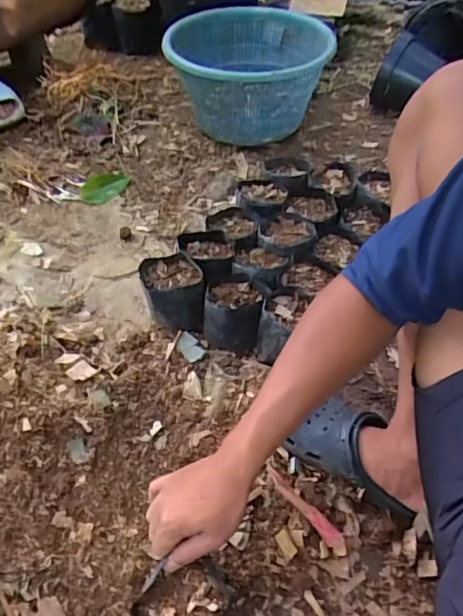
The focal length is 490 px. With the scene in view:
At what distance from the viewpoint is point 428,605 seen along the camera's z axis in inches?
22.38

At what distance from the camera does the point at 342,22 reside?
1.634 m

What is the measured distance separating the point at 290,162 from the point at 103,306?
50.2cm

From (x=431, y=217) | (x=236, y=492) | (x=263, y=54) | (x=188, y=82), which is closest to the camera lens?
(x=431, y=217)

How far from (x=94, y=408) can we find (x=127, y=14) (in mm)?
1362

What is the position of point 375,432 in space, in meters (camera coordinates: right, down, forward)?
(0.188, 0.163, 0.630)

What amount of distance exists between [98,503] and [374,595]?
1.195 ft

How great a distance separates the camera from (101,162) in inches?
46.20

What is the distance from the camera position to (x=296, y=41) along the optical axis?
1.267m

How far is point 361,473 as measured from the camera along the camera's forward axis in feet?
2.082

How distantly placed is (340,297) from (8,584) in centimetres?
47.5

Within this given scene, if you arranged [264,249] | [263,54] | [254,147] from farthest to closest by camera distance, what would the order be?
[263,54]
[254,147]
[264,249]

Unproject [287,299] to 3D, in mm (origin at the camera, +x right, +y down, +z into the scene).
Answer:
(87, -12, 777)

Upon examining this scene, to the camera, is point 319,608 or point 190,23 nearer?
point 319,608

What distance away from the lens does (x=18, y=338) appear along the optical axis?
0.752 metres

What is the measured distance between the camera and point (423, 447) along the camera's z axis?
56.2cm

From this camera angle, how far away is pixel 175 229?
1047 millimetres

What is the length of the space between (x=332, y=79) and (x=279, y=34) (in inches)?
8.54

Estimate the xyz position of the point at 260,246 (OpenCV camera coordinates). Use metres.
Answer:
(0.052, -0.106, 0.885)

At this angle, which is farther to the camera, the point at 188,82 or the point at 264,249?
the point at 188,82

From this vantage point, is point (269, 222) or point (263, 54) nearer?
point (269, 222)

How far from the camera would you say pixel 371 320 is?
480 millimetres

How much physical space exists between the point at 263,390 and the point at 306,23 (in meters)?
1.086
